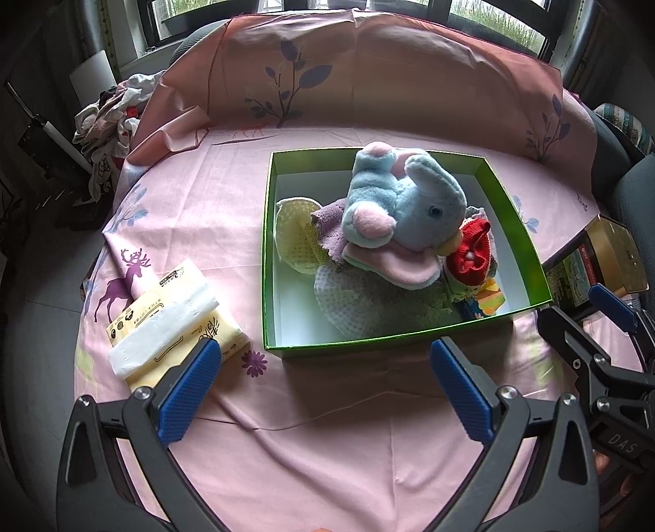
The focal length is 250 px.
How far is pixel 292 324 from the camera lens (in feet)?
0.77

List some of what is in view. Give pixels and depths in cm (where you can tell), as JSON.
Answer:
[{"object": "purple cloth", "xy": [327, 225], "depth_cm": 21.7}, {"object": "red knitted sock", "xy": [470, 253], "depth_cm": 18.3}, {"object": "yellow tissue pack", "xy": [172, 327], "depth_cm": 16.9}, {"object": "gold tin", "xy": [606, 253]}, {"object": "green box", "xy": [520, 249], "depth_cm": 22.3}]

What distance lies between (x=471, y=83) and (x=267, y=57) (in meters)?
0.39

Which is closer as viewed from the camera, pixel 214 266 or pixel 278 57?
pixel 214 266

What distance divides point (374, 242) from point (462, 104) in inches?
17.19

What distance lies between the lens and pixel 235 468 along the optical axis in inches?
6.53

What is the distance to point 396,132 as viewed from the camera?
38.9 centimetres

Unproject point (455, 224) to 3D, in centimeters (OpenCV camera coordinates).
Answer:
(9.4, -3.2, 16.8)

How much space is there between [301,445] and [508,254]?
0.994 feet

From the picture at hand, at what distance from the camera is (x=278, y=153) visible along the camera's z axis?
24.7cm

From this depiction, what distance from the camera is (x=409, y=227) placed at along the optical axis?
0.577ft

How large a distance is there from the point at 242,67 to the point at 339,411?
0.54m

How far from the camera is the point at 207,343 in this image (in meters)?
0.10

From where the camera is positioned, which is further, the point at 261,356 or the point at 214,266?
the point at 214,266

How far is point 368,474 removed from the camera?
16.8 centimetres

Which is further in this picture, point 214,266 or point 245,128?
point 245,128

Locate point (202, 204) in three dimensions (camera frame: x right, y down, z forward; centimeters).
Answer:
(-16.7, -8.3, 29.5)

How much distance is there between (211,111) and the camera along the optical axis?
0.39 meters
